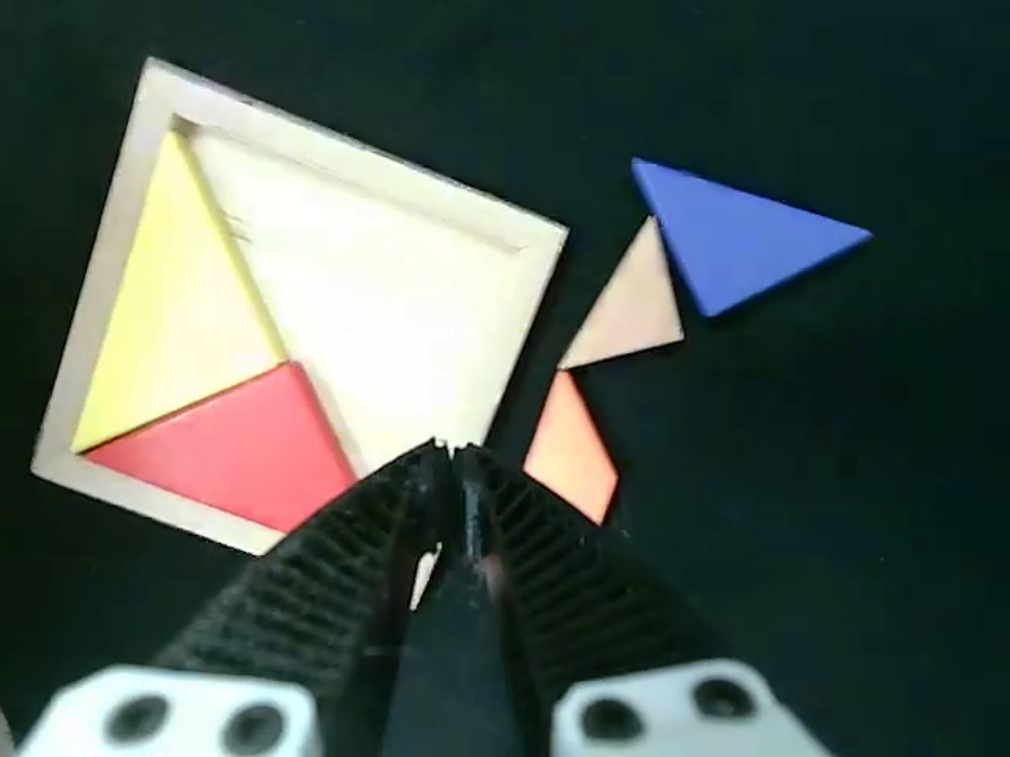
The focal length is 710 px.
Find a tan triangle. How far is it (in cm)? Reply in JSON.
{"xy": [636, 309], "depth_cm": 20.0}
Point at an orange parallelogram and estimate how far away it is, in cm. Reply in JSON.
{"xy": [570, 450], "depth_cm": 20.8}
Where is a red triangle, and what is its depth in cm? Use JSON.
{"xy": [221, 450], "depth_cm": 20.8}
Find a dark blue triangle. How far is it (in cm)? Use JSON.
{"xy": [740, 237], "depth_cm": 19.5}
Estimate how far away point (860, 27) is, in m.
0.19
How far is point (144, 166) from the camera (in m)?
0.20
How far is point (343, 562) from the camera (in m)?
0.10
